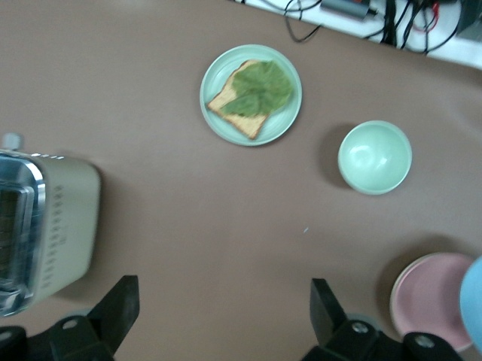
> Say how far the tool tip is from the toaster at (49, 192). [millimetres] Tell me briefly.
Estimated at 413 millimeters.
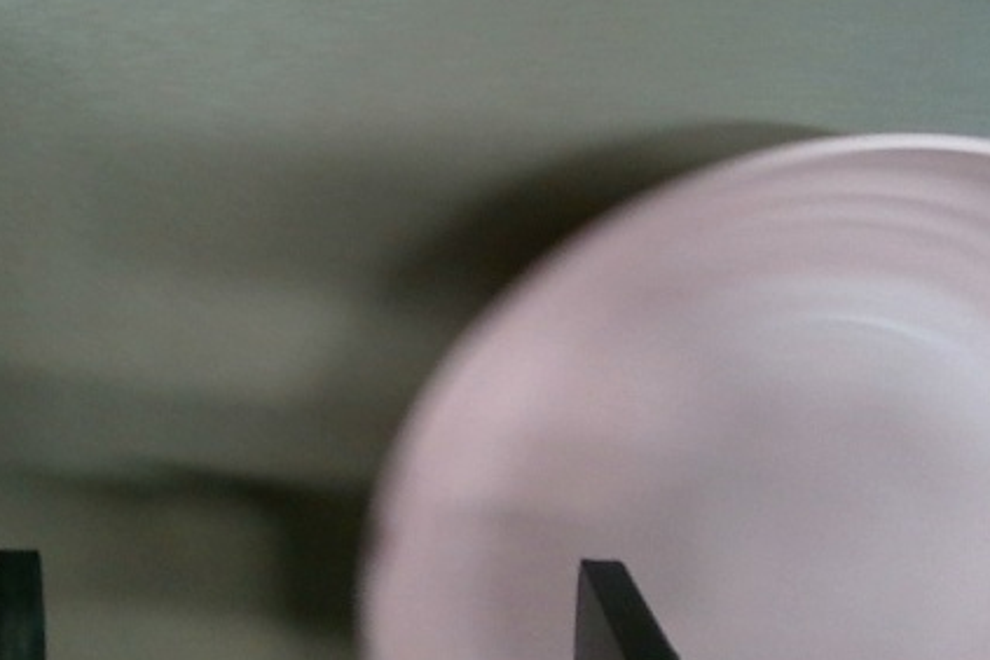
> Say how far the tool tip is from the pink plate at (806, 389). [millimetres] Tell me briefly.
Estimated at 118 millimeters.
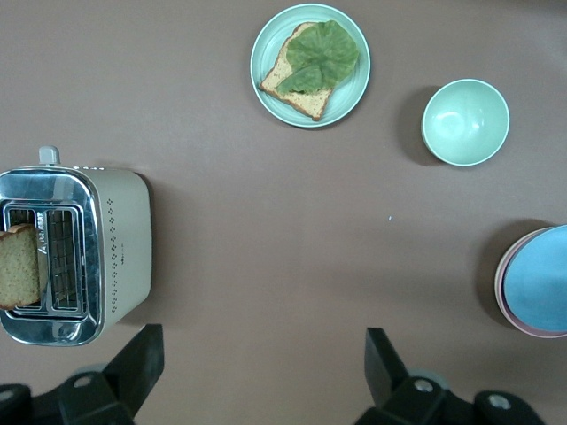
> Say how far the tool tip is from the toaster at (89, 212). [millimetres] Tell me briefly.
Estimated at 396 millimeters.
